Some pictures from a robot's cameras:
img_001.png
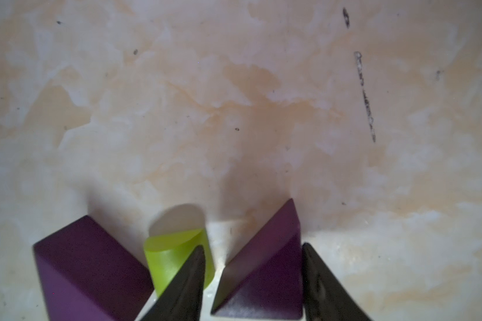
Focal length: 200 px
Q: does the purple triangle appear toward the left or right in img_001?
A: Left
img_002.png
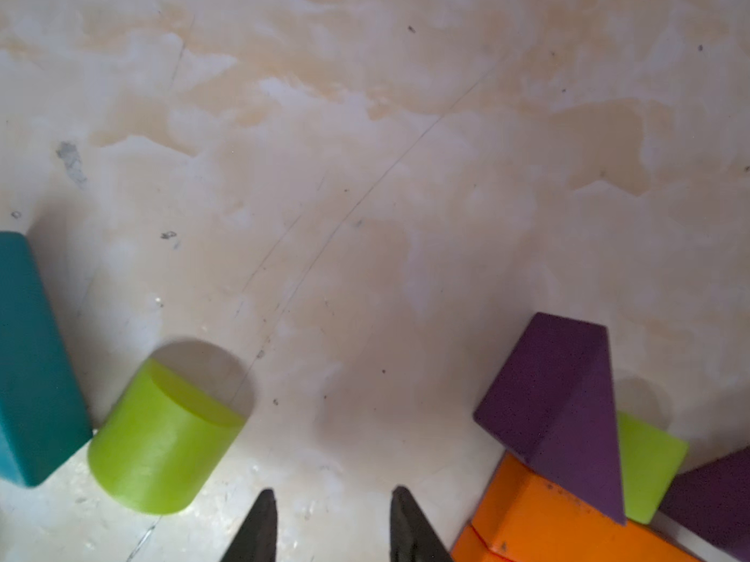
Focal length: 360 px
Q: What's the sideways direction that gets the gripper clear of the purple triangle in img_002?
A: Left
